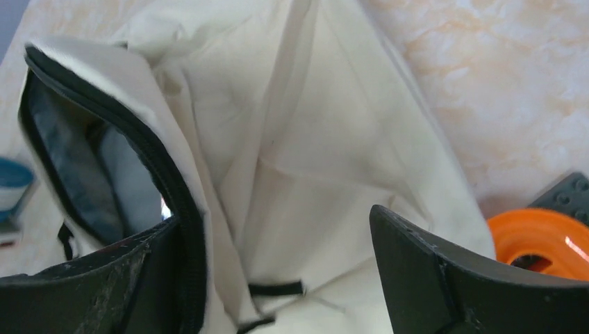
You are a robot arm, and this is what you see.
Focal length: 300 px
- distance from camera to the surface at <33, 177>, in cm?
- Approximately 40.8 centimeters.
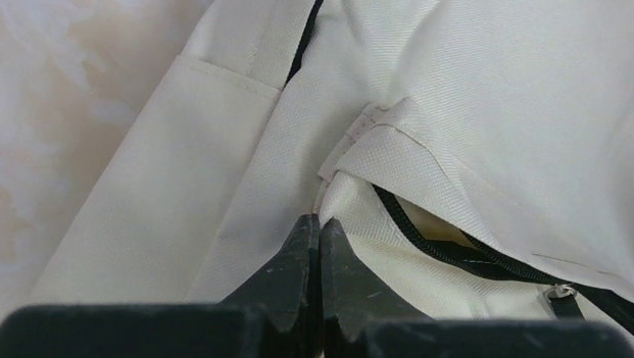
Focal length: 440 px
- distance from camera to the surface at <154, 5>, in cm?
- Approximately 23.8 centimeters.
